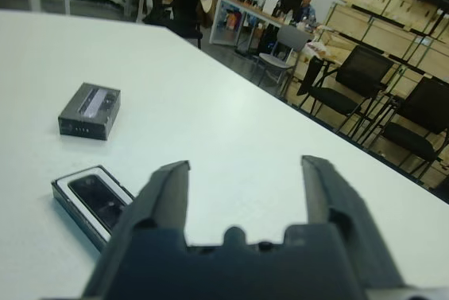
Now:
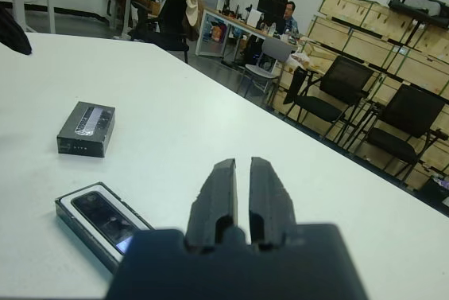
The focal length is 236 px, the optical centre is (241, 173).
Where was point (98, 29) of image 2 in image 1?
[113, 16]
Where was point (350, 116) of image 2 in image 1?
[367, 109]
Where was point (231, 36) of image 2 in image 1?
[246, 24]
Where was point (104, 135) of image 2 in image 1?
[107, 117]
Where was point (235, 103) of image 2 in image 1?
[246, 90]
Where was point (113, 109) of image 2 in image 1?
[118, 91]
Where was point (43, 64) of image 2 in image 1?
[51, 44]
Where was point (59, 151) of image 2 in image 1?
[61, 132]
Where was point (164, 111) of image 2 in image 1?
[171, 95]
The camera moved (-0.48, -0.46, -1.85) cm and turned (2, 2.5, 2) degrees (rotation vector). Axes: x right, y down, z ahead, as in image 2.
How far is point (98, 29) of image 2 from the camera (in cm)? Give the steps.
Match in image 1: (113, 16)
Lens distortion: small
Corrected for the turn = (113, 16) rotated by (-2, -2.5, -2) degrees = (97, 29)
Shift in x = 97 − 98 = -1 px, too small to triangulate
Estimated depth ≈ 331.4 cm
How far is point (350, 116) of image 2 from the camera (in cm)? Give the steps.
Match in image 1: (367, 109)
Lens distortion: small
Corrected for the turn = (367, 109) rotated by (-2, -2.5, -2) degrees = (351, 115)
Shift in x = 351 − 350 = 1 px, too small to triangulate
Estimated depth ≈ 247.2 cm
